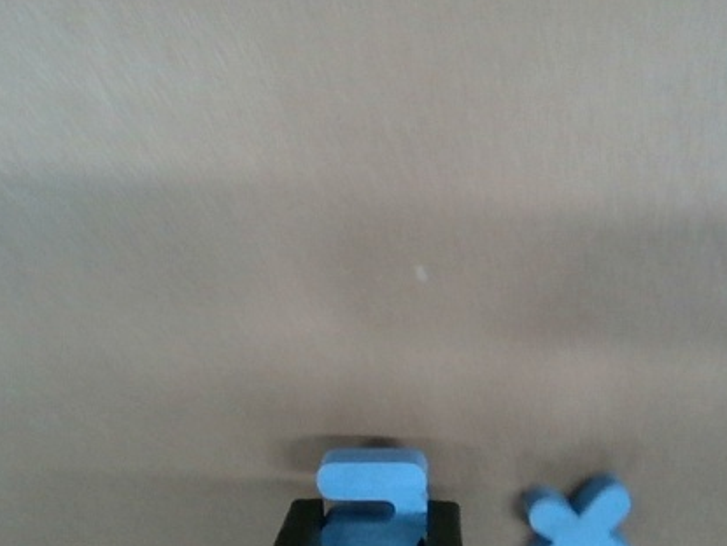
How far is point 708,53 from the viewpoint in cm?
14.3

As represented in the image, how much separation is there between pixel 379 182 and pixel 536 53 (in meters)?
0.04

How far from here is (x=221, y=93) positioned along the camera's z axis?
0.15m

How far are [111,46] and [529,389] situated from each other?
12.1 centimetres

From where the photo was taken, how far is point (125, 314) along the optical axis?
0.16 meters

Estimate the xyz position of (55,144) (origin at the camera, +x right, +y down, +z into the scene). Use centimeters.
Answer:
(-6.9, -2.9, 15.9)

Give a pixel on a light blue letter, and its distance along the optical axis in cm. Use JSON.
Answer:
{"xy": [372, 527], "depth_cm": 14.3}

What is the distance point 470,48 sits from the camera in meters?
0.15

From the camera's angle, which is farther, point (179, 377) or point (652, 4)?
point (179, 377)

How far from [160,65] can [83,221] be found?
3.9cm

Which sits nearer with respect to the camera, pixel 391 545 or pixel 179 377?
pixel 391 545

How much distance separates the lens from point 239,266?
159 mm

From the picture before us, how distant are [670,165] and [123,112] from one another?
0.12 metres

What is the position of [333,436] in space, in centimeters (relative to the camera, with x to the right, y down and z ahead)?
(-0.7, 4.0, 16.3)

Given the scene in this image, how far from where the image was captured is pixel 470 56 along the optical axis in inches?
5.83

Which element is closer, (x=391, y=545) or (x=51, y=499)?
(x=391, y=545)

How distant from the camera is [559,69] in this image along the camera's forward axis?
5.78 inches

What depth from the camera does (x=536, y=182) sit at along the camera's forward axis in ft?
0.49
